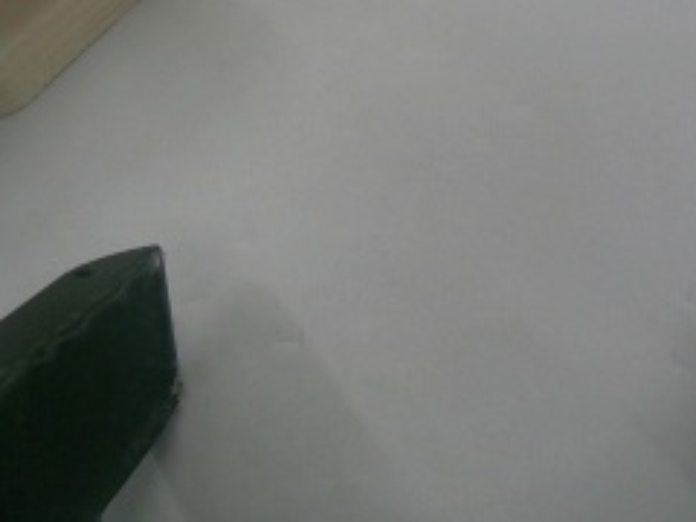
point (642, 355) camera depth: 3.7in
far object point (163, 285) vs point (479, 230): point (479, 230)
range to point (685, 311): 3.8in
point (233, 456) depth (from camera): 3.8in
